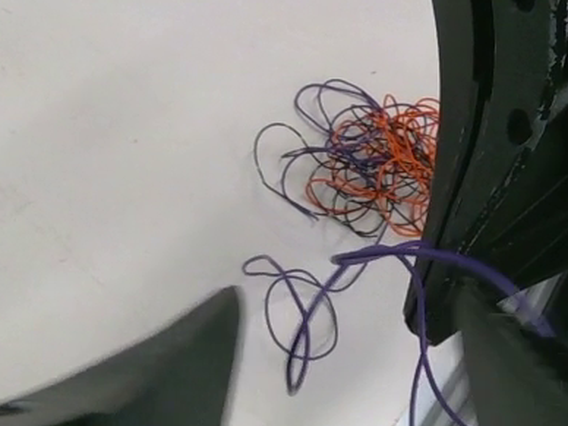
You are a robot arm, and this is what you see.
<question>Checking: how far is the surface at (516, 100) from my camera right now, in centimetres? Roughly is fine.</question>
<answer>Close to 14 centimetres.</answer>
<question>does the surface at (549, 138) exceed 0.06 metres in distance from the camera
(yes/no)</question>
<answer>yes</answer>
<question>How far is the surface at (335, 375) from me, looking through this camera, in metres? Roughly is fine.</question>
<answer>It's roughly 0.37 metres from the lens.</answer>
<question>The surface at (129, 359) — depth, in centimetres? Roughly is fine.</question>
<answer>Approximately 10 centimetres.</answer>
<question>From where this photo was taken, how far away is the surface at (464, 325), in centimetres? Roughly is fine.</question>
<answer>The depth is 13 centimetres.</answer>
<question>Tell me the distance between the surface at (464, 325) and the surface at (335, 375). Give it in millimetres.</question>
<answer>About 246 millimetres.</answer>
